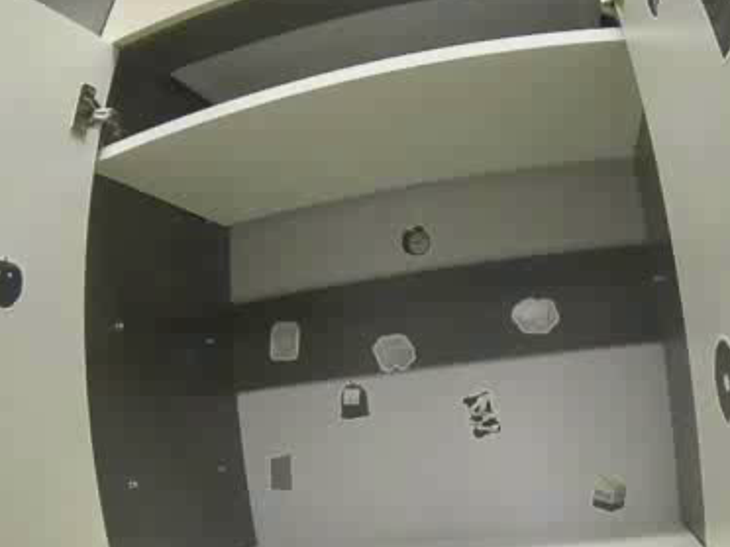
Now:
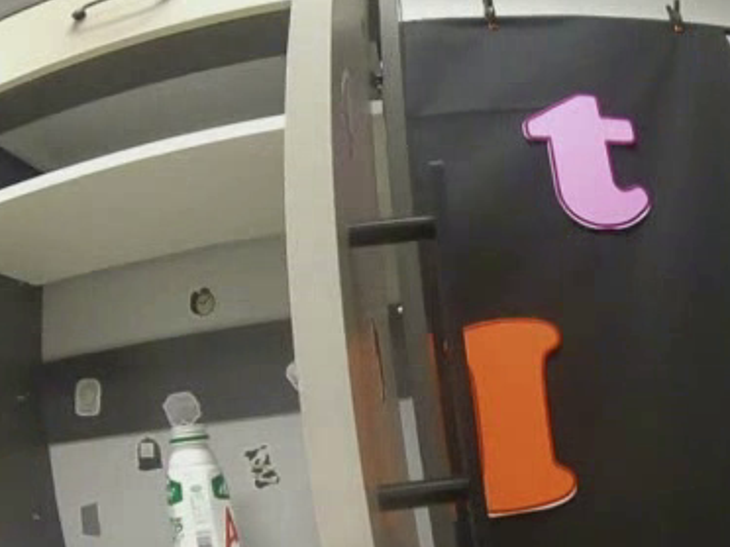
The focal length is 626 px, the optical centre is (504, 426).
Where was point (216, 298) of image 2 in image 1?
[431, 237]
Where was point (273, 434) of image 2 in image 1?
[496, 379]
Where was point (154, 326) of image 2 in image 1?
[359, 266]
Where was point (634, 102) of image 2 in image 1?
out of view
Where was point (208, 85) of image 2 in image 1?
[414, 16]
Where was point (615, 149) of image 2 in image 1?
out of view
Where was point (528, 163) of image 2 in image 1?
hidden
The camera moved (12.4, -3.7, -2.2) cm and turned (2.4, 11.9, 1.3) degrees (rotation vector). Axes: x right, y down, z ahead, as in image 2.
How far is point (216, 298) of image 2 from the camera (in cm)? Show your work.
Match in image 1: (431, 237)
Lens distortion: too large to triangulate
Depth by eye ≈ 73.9 cm
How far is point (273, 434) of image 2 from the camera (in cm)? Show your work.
Match in image 1: (496, 379)
Lens distortion: too large to triangulate
Depth by eye ≈ 75.2 cm
